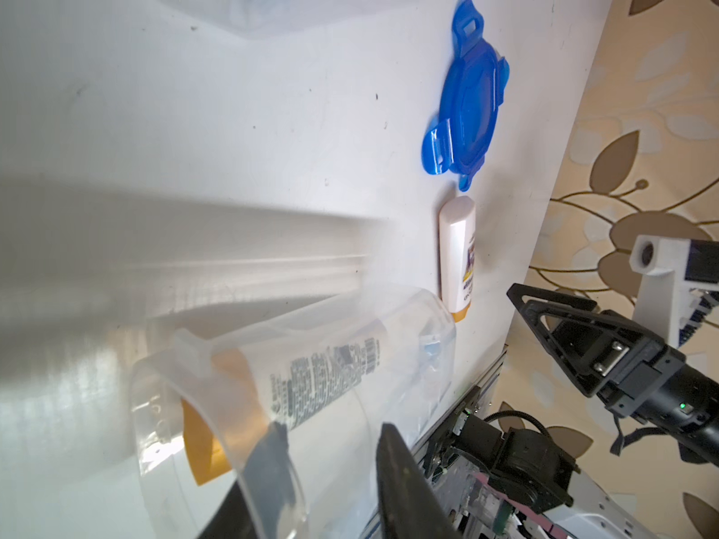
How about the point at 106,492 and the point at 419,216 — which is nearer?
the point at 106,492

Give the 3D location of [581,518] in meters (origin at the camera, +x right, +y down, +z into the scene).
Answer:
(0.260, 0.276, 0.383)

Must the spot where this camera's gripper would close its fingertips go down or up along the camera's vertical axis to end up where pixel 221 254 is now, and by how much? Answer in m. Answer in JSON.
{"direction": "up", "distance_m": 0.056}

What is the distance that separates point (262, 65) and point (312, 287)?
9.3 centimetres

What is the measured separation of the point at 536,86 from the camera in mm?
361

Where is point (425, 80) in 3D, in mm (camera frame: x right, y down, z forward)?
(39, -107, 187)

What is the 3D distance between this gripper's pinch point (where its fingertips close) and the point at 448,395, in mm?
398

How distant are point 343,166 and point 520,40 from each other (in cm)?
25.3

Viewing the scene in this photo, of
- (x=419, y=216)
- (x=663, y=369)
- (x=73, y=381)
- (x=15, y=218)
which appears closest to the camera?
(x=15, y=218)

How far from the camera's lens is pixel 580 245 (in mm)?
658

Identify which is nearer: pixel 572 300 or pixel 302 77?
pixel 302 77

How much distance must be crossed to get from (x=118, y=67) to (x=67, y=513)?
0.137m

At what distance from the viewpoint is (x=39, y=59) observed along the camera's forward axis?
2.47 inches

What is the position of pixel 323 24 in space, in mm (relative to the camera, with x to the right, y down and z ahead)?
(-15, -91, 118)

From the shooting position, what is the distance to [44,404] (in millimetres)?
82

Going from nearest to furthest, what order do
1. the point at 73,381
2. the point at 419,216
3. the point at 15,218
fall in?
the point at 15,218
the point at 73,381
the point at 419,216

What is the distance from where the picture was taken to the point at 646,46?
0.578m

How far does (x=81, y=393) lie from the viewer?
0.089 m

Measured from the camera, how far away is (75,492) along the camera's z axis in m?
0.095

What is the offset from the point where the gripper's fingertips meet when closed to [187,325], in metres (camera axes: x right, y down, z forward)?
(-0.058, -0.030, 0.015)

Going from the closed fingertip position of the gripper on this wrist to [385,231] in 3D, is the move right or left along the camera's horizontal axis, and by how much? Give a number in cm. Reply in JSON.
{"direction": "right", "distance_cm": 2.5}

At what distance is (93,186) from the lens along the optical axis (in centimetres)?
7.6

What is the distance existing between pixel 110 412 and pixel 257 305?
0.204ft

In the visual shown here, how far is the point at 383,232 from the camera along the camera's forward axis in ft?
0.640

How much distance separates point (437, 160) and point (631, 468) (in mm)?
777

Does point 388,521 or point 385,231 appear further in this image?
point 385,231

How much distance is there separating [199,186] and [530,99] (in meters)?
0.391
